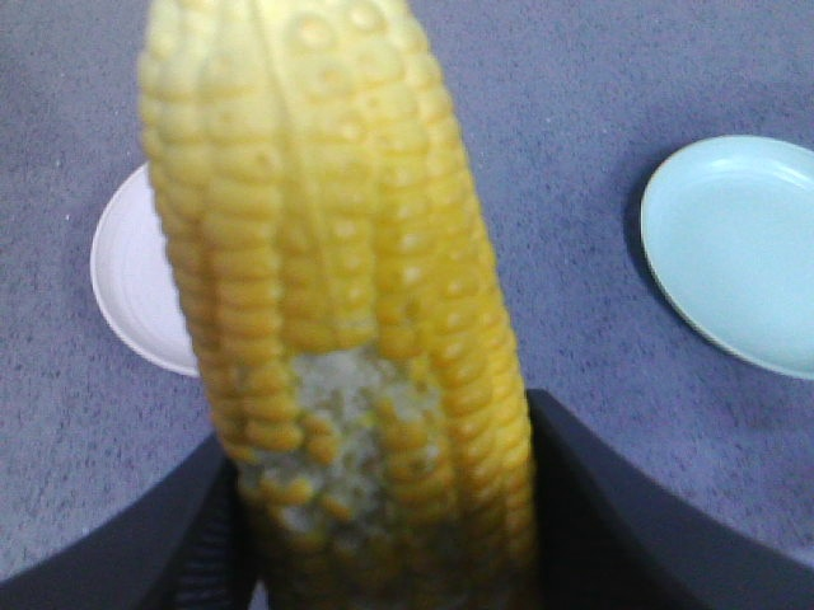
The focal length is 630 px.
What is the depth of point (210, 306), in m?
0.082
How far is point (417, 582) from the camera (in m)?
0.092
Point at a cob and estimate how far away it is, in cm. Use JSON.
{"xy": [328, 250], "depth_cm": 7.9}
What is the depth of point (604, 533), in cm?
7.5
